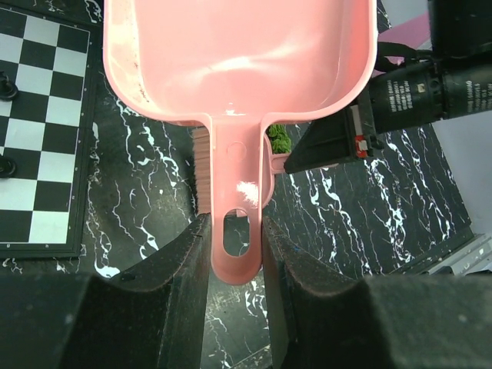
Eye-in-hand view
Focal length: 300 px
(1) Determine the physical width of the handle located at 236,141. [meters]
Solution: 0.023 meters
